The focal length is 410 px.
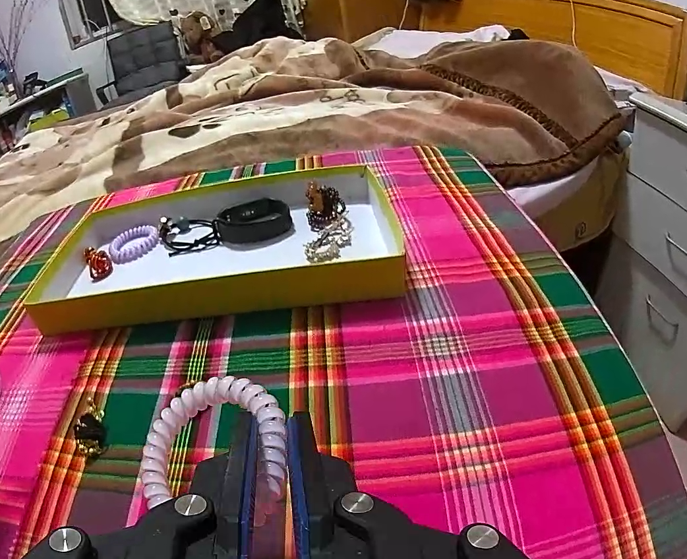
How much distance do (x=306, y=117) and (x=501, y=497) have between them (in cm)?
79.3

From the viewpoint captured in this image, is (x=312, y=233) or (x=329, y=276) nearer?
(x=329, y=276)

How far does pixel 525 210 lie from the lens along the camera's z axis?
2.081 feet

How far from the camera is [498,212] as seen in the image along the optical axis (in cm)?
34.7

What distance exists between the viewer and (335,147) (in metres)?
0.686

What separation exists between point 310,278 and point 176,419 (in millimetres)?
135

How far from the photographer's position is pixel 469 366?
0.707ft

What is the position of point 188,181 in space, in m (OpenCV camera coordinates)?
(-0.184, -0.123, 0.458)

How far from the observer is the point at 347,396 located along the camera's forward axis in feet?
0.670

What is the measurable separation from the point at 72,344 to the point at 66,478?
11.7 cm

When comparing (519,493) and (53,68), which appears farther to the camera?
(53,68)

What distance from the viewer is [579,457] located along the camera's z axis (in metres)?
0.163

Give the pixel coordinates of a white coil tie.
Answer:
(199, 408)

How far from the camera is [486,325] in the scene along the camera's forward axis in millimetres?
239

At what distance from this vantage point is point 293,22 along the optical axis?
2262 mm

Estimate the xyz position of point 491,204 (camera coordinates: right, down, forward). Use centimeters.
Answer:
(14.1, -7.2, 36.1)

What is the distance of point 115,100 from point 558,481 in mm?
2567

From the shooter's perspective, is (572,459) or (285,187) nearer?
(572,459)
